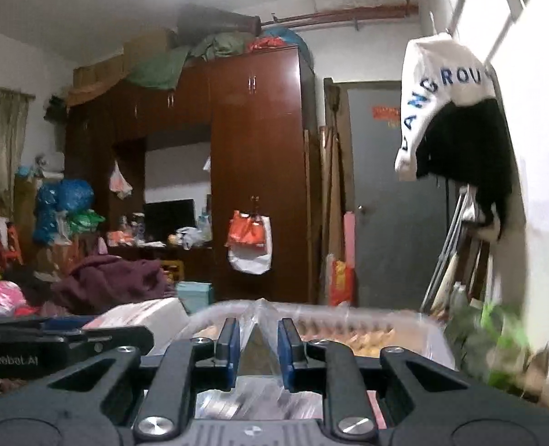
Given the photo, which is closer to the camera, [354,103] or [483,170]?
[483,170]

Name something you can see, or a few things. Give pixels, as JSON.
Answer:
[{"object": "tissue pack", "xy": [146, 312]}, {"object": "small clear plastic packet", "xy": [258, 342]}]

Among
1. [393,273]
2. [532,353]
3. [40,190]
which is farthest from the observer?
[40,190]

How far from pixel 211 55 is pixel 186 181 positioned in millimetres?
1282

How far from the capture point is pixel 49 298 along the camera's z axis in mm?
1082

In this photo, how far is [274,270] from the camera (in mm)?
2590

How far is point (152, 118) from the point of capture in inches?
116.43

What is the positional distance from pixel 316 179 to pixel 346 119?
0.64 metres

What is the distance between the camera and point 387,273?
8.697ft

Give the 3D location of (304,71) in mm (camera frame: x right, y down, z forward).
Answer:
(261, -1278, 2680)

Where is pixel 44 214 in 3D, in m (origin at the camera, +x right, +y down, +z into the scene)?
(-2.340, -0.121, 2.919)

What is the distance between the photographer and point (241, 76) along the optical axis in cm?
266.7

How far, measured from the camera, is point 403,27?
9.056 ft

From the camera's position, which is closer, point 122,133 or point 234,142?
point 234,142

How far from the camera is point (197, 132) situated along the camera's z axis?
2977 millimetres

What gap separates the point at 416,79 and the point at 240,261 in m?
1.88

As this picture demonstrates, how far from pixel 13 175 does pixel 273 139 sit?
9.840 feet

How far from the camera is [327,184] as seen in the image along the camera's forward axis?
110.83 inches
